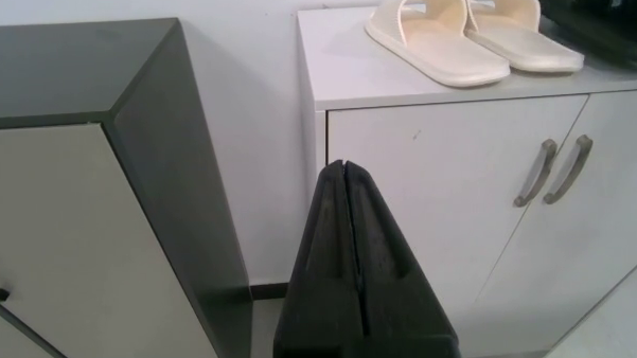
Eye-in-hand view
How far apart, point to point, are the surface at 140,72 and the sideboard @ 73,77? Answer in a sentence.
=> The surface at 140,72 and the sideboard @ 73,77 sit about 0.070 m from each other.
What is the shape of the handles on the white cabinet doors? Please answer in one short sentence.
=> The handles are curved like shallow arches.
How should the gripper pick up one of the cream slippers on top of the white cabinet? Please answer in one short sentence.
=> It should grasp the slipper gently by its strap or the edge of its sole and lift it slowly.
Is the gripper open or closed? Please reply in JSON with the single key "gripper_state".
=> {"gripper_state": "closed"}
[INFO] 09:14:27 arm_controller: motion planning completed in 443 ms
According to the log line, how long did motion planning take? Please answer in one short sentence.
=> Motion planning took 443 ms.
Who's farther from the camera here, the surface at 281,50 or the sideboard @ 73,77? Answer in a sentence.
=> Depth comparison of the surface at 281,50 and the sideboard @ 73,77: the farther is the surface at 281,50.
